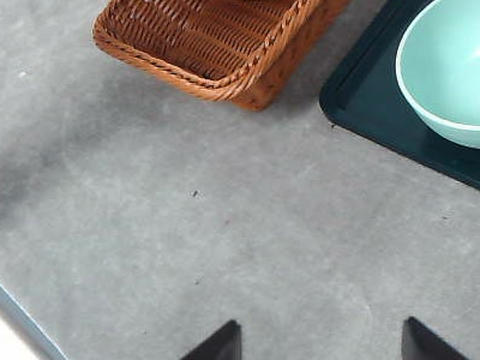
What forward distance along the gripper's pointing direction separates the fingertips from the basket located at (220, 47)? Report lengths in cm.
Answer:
39.9 centimetres
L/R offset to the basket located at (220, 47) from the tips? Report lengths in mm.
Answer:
88 millimetres to the left
